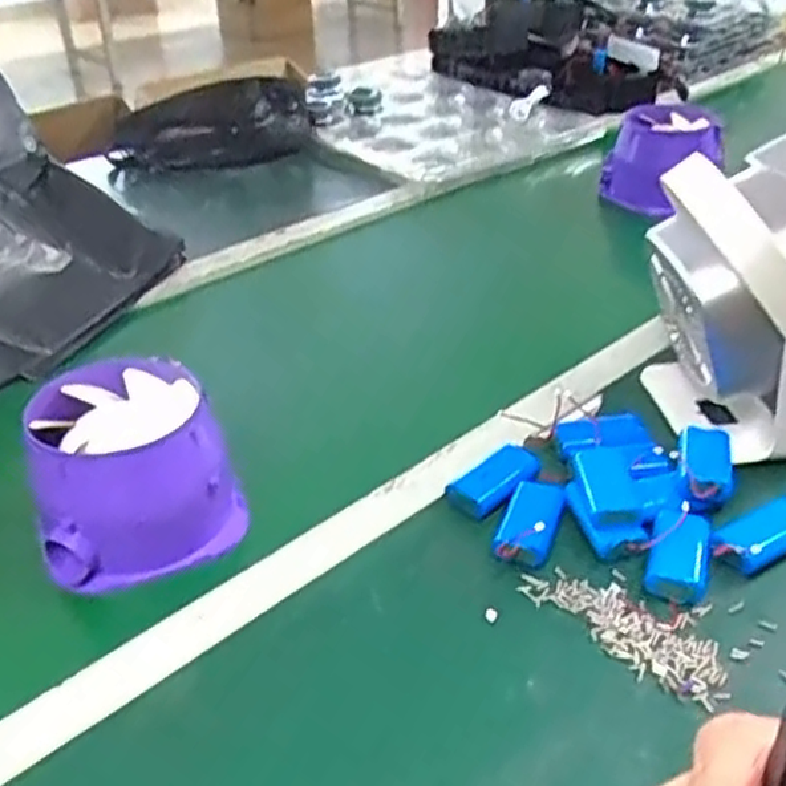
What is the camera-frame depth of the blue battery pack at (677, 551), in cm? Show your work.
Opposite edges: (678, 507), (678, 605)
Physical span across the view ≈ 6.5 cm
Span in the image = 605 - 507 = 98 px
Focal length ≈ 890 px
Distance = focal length * physical span / span in the image = 890 * 6.5 / 98 = 59.0 cm
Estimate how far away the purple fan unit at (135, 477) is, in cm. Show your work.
Opposite edges: (87, 363), (159, 578)
Physical span across the view ≈ 15.7 cm
Span in the image = sqrt((159 - 87)^2 + (578 - 363)^2) = 227 px
Distance = focal length * physical span / span in the image = 890 * 15.7 / 227 = 61.6 cm
